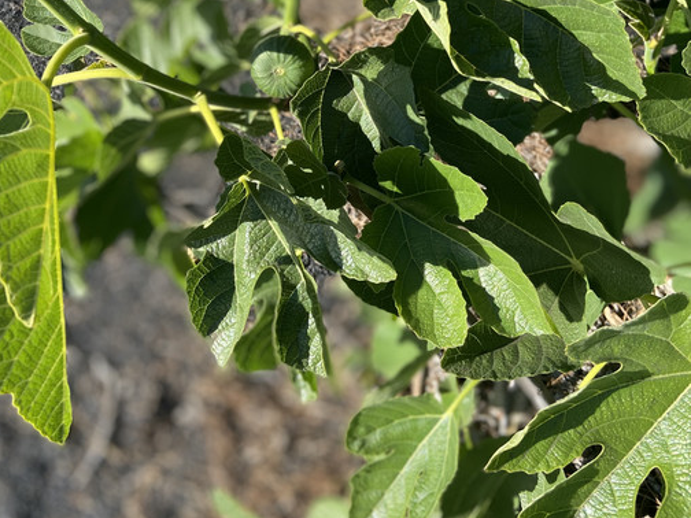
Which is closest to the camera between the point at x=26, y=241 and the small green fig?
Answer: The point at x=26, y=241.
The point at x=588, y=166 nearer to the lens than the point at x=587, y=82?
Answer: No.
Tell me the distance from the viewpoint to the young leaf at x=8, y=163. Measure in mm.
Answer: 521 millimeters.
